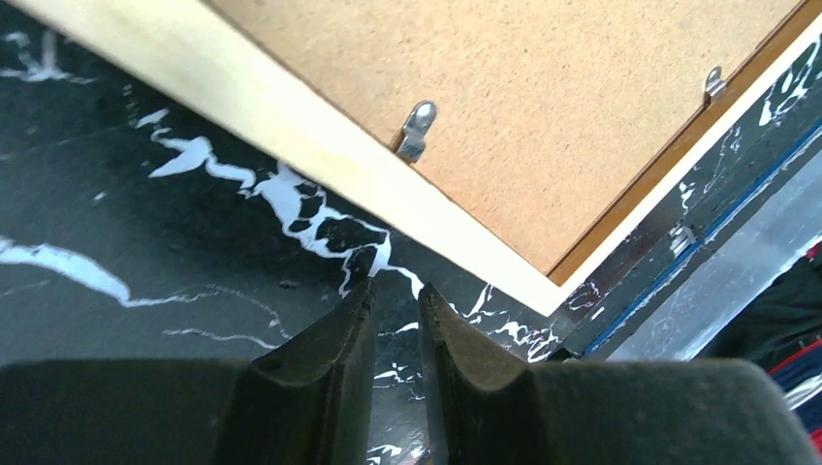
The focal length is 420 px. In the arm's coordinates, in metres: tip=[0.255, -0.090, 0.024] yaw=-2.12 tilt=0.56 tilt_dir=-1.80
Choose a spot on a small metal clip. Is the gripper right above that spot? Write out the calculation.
Small metal clip: pixel (714, 84)
Going straight down, the gripper lands at: (388, 275)
Error right in the image ≈ 0.150 m
Error up in the image ≈ 0.047 m
Image right, in the arm's axes = (cos(yaw), sin(yaw)) = (cos(-2.12), sin(-2.12)) = (-0.522, -0.853)
Image up, in the arm's axes = (-sin(yaw), cos(yaw)) = (0.853, -0.522)
Move = error right · image right + error up · image up = 0.150 · (-0.522, -0.853) + 0.047 · (0.853, -0.522) = (-0.038, -0.152) m
Goal = tip + move = (0.255, -0.090) + (-0.038, -0.152) = (0.217, -0.242) m
Distance to move = √((-0.038)² + (-0.152)²) = 0.157 m
Lined up (within 0.02 m)? 0.157 ≥ 0.02, so no
